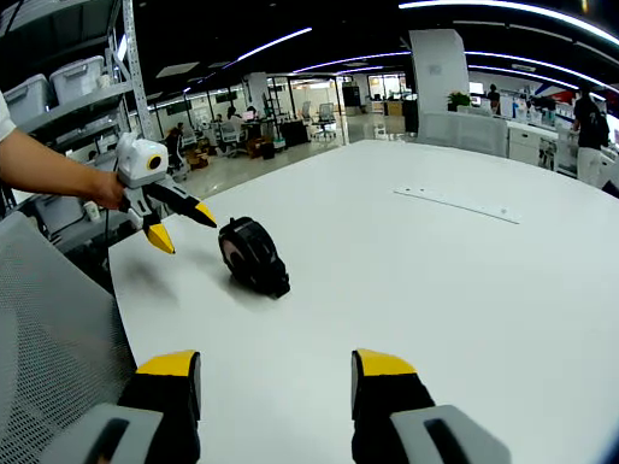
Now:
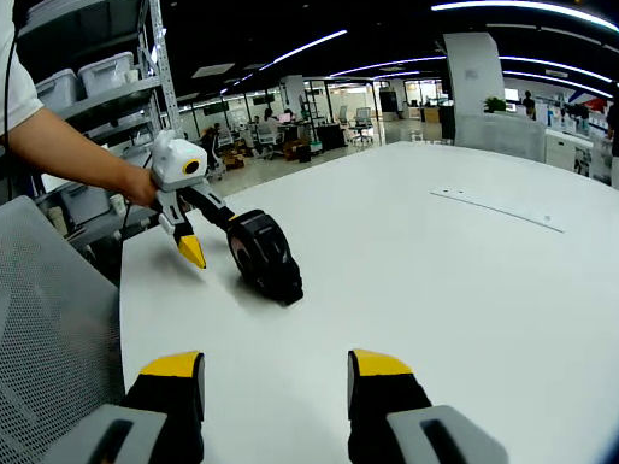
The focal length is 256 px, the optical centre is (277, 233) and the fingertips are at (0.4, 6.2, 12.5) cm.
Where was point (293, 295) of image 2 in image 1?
[282, 289]
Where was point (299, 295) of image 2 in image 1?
[286, 289]
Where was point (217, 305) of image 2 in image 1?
[213, 303]
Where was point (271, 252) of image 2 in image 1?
[262, 254]
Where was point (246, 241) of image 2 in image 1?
[240, 245]
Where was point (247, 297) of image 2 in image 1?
[239, 293]
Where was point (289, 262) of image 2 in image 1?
[276, 261]
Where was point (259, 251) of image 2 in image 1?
[252, 253]
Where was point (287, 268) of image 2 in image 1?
[275, 266]
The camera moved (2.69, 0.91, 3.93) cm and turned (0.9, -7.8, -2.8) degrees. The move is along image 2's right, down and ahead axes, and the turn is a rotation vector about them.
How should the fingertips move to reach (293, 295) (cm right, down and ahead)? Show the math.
Same point in image 1: (282, 289)
Lens distortion: small
Without the rotation = (282, 289) rotated by (-0.9, 7.8, 2.8) degrees = (314, 295)
Disparity in x = 314 - 293 = 21 px
Pixels from centre = 314 - 277 = 37 px
Depth = (focal length × move right - pixels from centre × move ahead) / disparity = (256 × 2.69 - 37 × 3.93) / 21 = (688.64 - 145.41) / 21 = 543.23 / 21 = 25.9 cm
Right of the camera ≈ 1.7 cm
Down from the camera ≈ 6.5 cm
From the fingertips = (right, down, depth) - fingertips = (1.7, 6.5, 25.9) - (0.4, 6.2, 12.5) = (1.3, 0.3, 13.4) cm
Between the fingers? no
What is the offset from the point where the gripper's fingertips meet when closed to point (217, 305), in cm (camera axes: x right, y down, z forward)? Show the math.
Same point in image 1: (213, 303)
Lens distortion: small
Without the rotation = (213, 303) rotated by (-0.9, 7.8, 2.8) degrees = (245, 303)
Disparity in x = 245 - 217 = 28 px
Pixels from centre = 245 - 277 = -32 px
Depth = (focal length × move right - pixels from centre × move ahead) / disparity = (256 × 2.69 - (-32) × 3.93) / 28 = (688.64 - (-125.76)) / 28 = 814.4 / 28 = 29.1 cm
Right of the camera ≈ -7.2 cm
Down from the camera ≈ 8.6 cm
From the fingertips = (right, down, depth) - fingertips = (-7.2, 8.6, 29.1) - (0.4, 6.2, 12.5) = (-7.6, 2.4, 16.6) cm
Between the fingers? no
